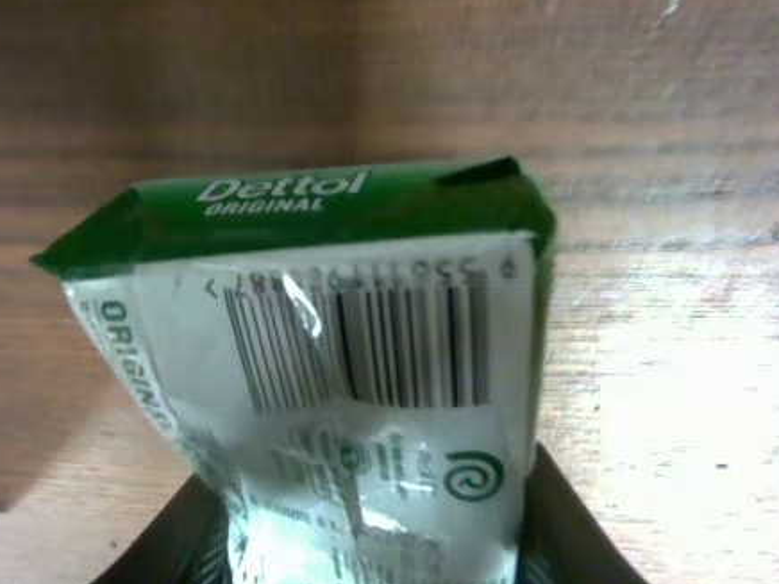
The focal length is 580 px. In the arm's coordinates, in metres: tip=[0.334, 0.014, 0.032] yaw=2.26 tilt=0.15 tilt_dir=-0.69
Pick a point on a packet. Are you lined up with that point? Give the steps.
Packet: at (309, 304)
Going straight down, the gripper lands at: (336, 482)
Offset right in the image ≈ 0.001 m
Offset up in the image ≈ 0.043 m
Image right, in the arm's axes = (cos(yaw), sin(yaw)) = (cos(2.26), sin(2.26)) = (-0.636, 0.772)
Image up, in the arm's axes = (-sin(yaw), cos(yaw)) = (-0.772, -0.636)
Move = offset right × image right + offset up × image up = 0.001 × (-0.636, 0.772) + 0.043 × (-0.772, -0.636) = (-0.034, -0.027) m
New position = tip + move = (0.334, 0.014) + (-0.034, -0.027) = (0.300, -0.013) m
Length of the move = √((-0.034)² + (-0.027)²) = 0.043 m
Lined up (within 0.02 m)? 0.043 ≥ 0.02, so no
